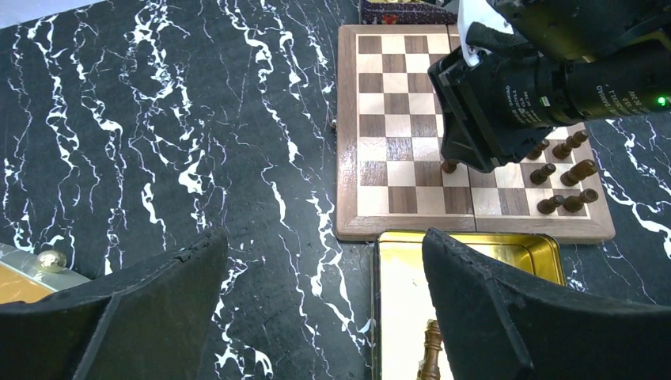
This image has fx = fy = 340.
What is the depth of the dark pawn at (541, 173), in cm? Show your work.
Real span ≈ 2.7 cm
Opposite edges: (533, 182), (551, 164)
Span in the image = √((551 - 533)² + (182 - 164)²) = 25 px
Distance = focal length · real span / span in the image = 340 · 2.7 / 25 = 36.7 cm
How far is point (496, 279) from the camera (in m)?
0.09
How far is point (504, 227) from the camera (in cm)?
34.9
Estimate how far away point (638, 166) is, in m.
0.40
